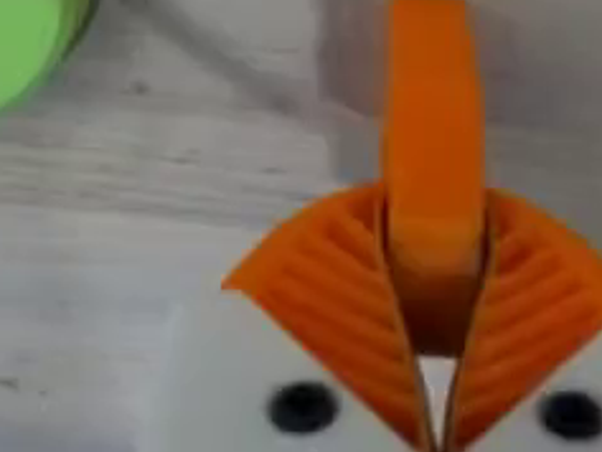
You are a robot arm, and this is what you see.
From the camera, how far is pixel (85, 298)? 30.3 centimetres
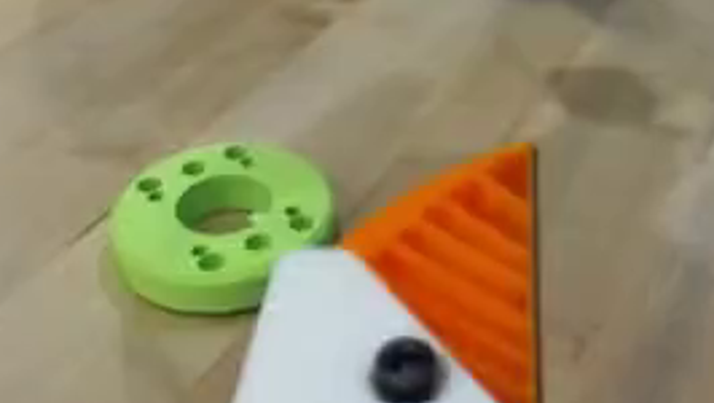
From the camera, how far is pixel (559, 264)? 40.6 centimetres
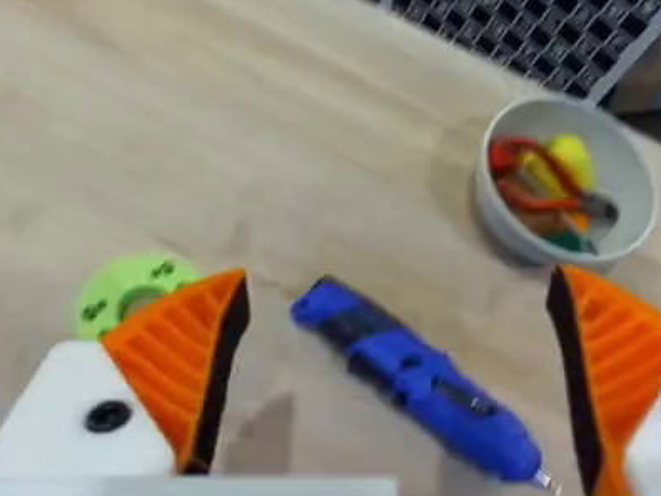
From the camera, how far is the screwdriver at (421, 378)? 41.6 centimetres
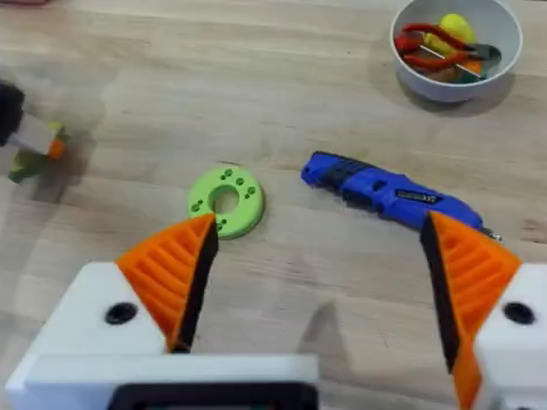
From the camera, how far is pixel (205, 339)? 46.5 centimetres
